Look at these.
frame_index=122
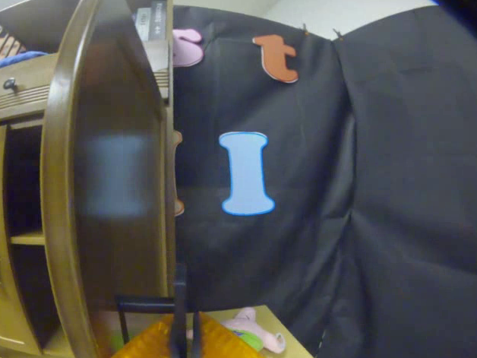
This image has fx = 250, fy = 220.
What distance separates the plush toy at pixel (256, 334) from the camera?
roughly 0.469 m
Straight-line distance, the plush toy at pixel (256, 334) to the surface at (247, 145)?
roughly 0.666 m
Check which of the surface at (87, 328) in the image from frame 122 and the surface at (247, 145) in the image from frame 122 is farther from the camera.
the surface at (247, 145) in the image from frame 122
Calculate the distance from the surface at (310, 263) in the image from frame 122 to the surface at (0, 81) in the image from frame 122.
roughly 1.175 m
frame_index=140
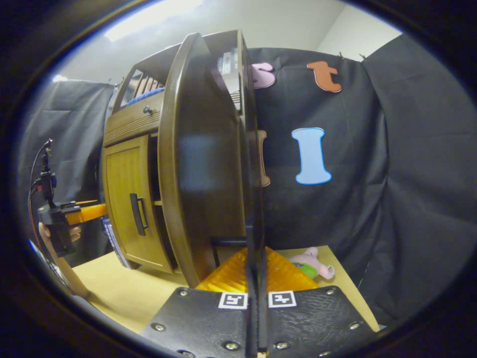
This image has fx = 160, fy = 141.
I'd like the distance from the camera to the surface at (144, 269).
roughly 0.557 m
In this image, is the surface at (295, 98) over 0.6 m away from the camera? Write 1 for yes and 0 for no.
1
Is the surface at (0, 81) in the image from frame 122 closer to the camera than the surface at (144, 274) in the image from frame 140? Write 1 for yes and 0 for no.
1
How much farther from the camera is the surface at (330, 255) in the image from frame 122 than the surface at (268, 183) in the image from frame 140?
0.183 m
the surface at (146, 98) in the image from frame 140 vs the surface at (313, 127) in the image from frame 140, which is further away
the surface at (313, 127) in the image from frame 140
